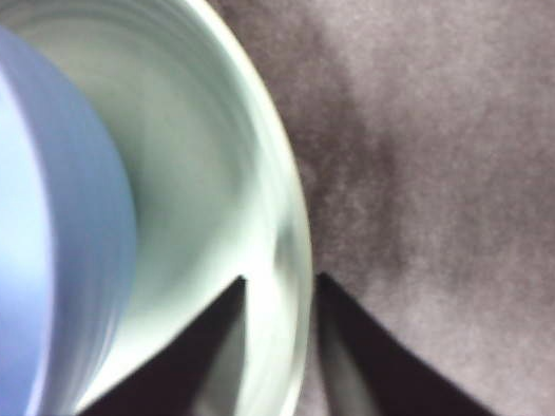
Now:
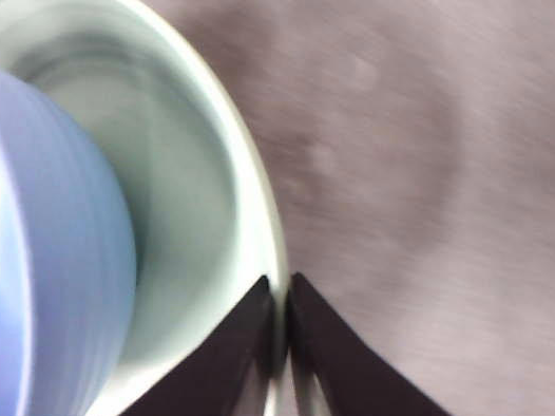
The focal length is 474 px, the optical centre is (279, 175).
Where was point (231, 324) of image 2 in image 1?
on the gripper
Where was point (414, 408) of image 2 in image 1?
on the gripper
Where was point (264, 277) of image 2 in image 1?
on the gripper
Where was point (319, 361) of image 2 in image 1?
on the gripper
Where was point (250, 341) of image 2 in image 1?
on the gripper
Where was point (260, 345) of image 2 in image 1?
on the gripper
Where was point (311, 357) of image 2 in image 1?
on the gripper
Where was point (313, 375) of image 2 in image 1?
on the gripper
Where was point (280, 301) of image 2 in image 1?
on the gripper
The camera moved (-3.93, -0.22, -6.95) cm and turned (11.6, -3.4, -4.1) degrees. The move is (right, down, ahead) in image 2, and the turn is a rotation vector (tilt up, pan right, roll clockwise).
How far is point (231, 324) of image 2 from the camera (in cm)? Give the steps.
In image 1: it moves with the camera, so can't triangulate
Estimated depth ≈ 9.4 cm
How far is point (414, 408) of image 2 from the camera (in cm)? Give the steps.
In image 1: it moves with the camera, so can't triangulate
Estimated depth ≈ 6.8 cm
